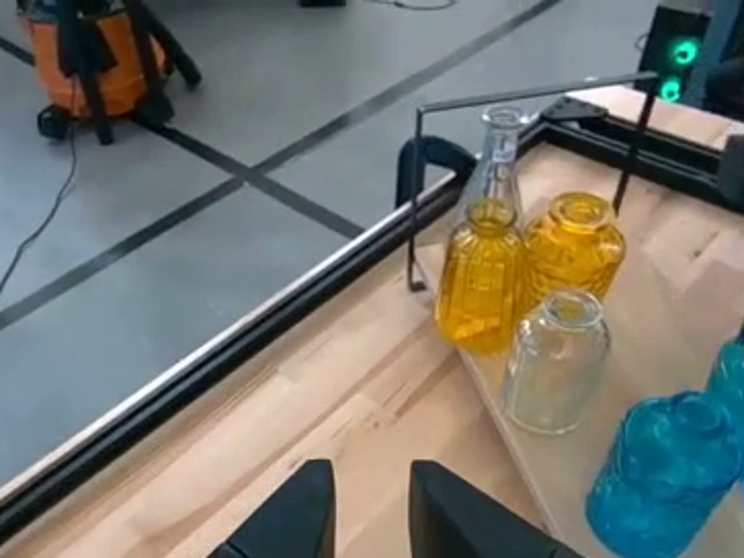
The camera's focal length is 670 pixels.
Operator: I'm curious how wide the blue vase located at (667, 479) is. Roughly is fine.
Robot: 0.06 metres
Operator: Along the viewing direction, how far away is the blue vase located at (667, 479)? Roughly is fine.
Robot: 0.34 metres
